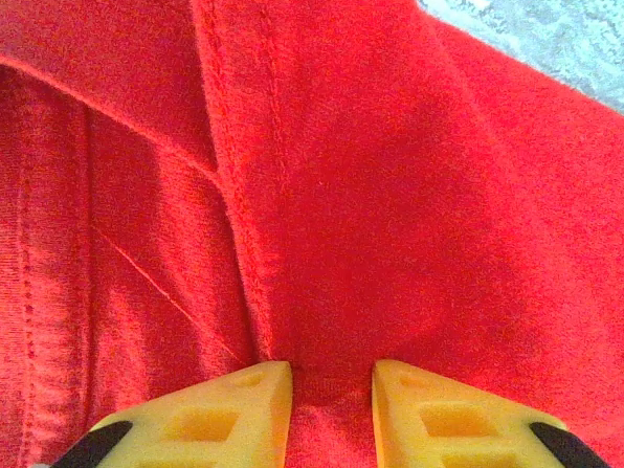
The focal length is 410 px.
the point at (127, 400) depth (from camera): 9.1 cm
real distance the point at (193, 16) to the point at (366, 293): 6.4 cm
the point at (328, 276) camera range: 8.8 cm
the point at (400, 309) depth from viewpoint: 9.0 cm
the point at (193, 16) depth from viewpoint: 7.4 cm
